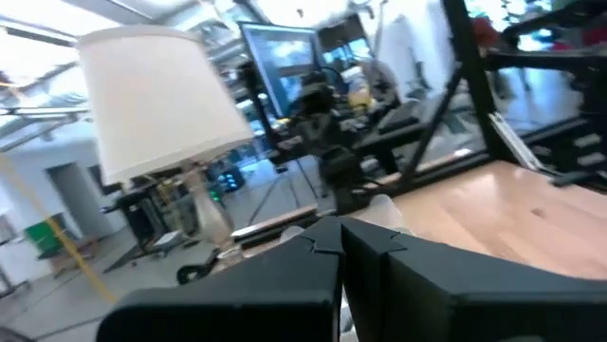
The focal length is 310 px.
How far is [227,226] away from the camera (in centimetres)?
56.7

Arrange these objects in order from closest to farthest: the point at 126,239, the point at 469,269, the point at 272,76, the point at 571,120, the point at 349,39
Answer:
the point at 469,269
the point at 571,120
the point at 272,76
the point at 349,39
the point at 126,239

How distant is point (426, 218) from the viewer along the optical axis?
1.846ft

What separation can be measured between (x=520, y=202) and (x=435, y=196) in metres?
0.167

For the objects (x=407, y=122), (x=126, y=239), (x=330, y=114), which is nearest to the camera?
(x=330, y=114)

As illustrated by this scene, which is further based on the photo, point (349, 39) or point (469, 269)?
point (349, 39)

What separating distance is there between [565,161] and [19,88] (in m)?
6.075

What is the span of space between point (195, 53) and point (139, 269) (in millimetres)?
4001

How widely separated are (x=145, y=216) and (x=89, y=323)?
1532 millimetres

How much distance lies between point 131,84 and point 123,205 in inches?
156.77

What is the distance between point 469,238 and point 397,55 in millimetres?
3996

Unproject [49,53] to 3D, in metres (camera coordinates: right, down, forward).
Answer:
(-3.378, -1.591, 4.005)

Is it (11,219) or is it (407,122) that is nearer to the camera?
(407,122)

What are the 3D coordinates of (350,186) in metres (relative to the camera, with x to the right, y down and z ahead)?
(0.111, 0.030, 0.774)

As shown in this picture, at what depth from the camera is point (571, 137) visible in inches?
25.46

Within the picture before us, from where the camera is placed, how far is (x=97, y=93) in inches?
18.14

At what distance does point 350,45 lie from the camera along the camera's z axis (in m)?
4.313

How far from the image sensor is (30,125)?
181.36 inches

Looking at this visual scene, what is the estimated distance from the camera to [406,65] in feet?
13.046

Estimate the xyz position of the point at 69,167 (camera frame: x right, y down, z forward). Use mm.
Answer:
(-3754, -109, 4826)

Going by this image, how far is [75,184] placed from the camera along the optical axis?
4859 millimetres

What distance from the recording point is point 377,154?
47.07 inches

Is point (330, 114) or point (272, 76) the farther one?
point (272, 76)
